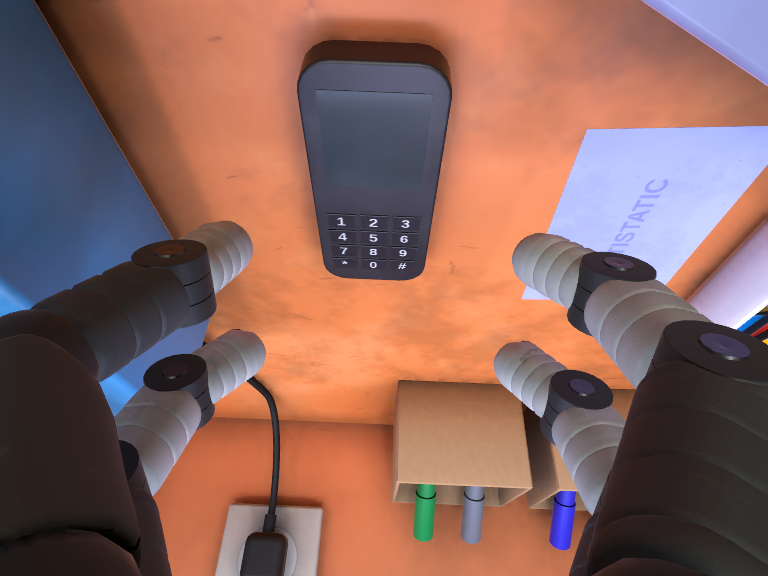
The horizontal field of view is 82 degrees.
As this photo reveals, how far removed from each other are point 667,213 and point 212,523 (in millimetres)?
419

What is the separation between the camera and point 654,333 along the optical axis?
0.266 ft

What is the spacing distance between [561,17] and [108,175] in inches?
6.00

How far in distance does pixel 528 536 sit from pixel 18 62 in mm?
454

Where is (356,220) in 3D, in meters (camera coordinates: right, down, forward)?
(-0.011, -0.027, 0.179)

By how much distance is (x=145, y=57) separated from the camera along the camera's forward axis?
0.454 ft

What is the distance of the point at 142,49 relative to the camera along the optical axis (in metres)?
0.136

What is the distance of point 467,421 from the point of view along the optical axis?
1.083 ft

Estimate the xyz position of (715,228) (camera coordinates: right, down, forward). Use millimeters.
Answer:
(144, -26, 193)

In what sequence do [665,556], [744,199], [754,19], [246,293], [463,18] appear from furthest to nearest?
[246,293], [744,199], [463,18], [754,19], [665,556]

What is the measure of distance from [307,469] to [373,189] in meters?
0.339

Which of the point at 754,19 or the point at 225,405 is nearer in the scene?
the point at 754,19

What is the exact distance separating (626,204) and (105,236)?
0.652 ft

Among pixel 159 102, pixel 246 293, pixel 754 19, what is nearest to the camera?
pixel 754 19

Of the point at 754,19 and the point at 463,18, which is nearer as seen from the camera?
the point at 754,19

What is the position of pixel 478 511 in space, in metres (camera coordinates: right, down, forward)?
(0.077, 0.181, 0.360)

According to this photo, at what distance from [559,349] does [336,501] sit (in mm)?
250

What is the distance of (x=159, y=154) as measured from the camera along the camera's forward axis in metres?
0.170

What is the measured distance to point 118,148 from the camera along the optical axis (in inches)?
6.24

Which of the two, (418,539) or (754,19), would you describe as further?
(418,539)

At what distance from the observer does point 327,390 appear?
37.3cm

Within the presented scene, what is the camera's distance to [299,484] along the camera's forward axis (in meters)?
0.415

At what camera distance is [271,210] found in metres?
0.194
